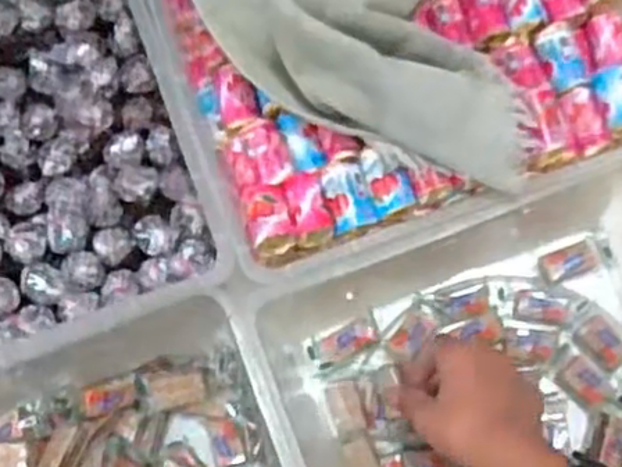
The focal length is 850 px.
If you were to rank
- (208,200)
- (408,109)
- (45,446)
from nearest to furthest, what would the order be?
(408,109)
(208,200)
(45,446)

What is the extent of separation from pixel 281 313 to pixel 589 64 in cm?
28.9

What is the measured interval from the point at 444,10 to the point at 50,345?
13.23 inches

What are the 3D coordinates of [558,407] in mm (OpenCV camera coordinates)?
(183, 129, 616)

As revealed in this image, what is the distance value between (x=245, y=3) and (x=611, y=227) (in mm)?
311

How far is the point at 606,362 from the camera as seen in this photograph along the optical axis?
0.614 metres

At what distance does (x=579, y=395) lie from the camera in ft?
1.995

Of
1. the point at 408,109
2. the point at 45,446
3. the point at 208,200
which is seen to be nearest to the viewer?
the point at 408,109

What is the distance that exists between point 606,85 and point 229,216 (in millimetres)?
248

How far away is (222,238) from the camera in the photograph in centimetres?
54.0

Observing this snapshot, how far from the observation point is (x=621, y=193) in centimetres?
61.9

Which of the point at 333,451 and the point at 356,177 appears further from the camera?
the point at 333,451

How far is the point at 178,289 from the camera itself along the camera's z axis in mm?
548

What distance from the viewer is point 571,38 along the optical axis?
541 mm

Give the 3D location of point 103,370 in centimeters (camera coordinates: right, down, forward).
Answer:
(-15.4, 10.2, 63.0)

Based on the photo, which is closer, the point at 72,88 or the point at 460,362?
the point at 460,362

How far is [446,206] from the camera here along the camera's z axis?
539mm

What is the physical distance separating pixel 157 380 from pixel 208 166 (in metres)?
0.167

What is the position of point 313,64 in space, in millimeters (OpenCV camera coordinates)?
(1, -98, 503)

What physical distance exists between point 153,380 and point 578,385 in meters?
0.309

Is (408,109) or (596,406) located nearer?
(408,109)

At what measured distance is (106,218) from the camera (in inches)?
23.32

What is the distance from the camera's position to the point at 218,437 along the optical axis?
632mm
